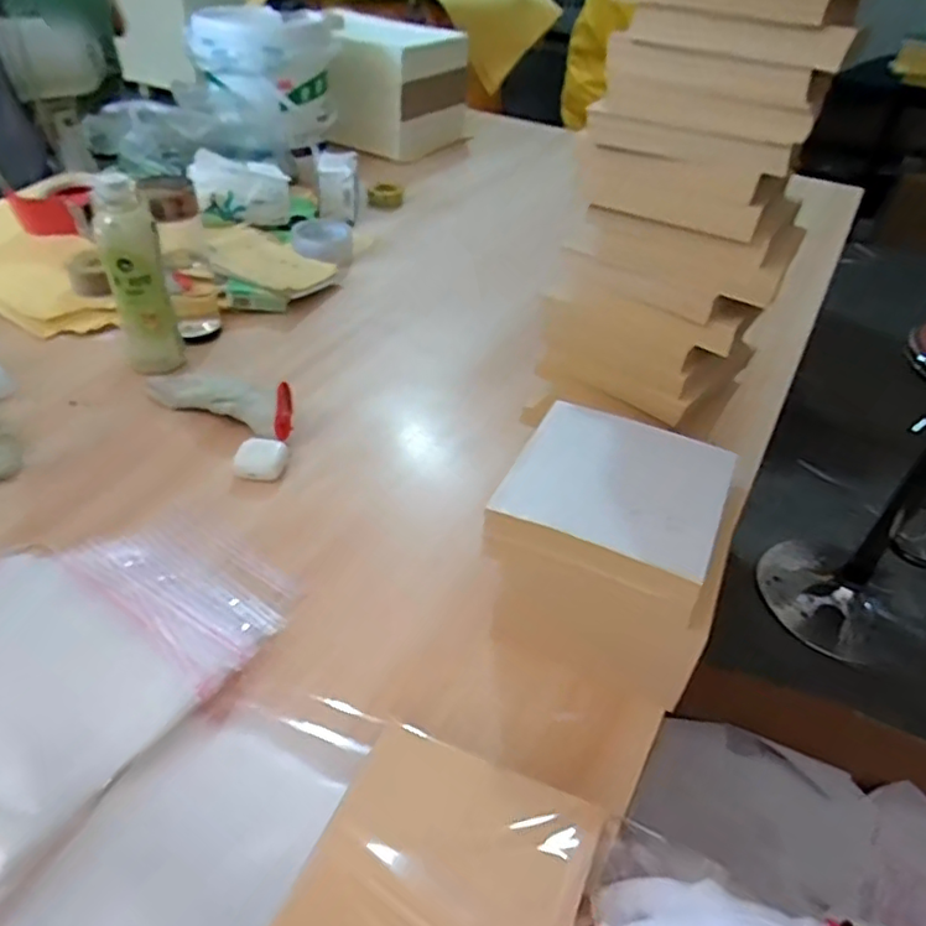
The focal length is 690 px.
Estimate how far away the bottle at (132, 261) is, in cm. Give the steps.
Edge pixels: (105, 171), (167, 373)
True span: about 23.4 cm
Span in pixels = sqrt((167 - 105)^2 + (373 - 171)^2) = 211 px
Depth = focal length * true span / span in pixels = 690 * 23.4 / 211 = 76.5 cm
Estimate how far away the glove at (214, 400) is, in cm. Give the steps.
Edge pixels: (150, 396), (293, 411)
True span: about 15.7 cm
Span in pixels = sqrt((293 - 150)^2 + (411 - 396)^2) = 144 px
Depth = focal length * true span / span in pixels = 690 * 15.7 / 144 = 75.2 cm
